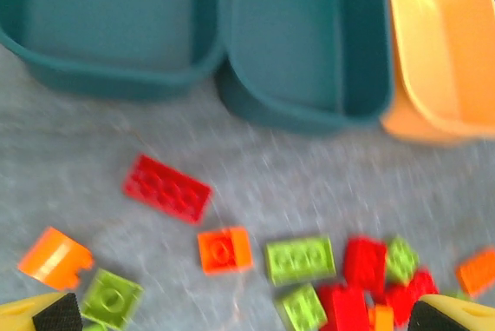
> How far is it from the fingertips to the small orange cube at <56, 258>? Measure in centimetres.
18.0 centimetres.
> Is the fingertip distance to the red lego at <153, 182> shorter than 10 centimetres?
No.
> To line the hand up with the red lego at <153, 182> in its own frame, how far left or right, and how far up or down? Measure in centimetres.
Left: 7.2 centimetres, down: 4.3 centimetres.
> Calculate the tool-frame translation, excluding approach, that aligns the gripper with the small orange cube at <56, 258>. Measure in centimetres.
Left: 12.5 centimetres, down: 7.1 centimetres.
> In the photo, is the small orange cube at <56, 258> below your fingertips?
No.
